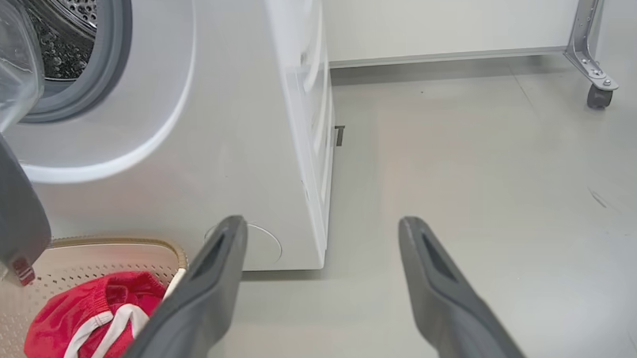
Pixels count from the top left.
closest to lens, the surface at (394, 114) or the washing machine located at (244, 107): The washing machine located at (244, 107)
